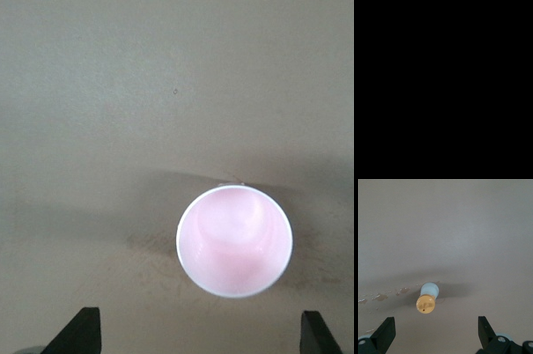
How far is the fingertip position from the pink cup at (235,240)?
14.8 cm
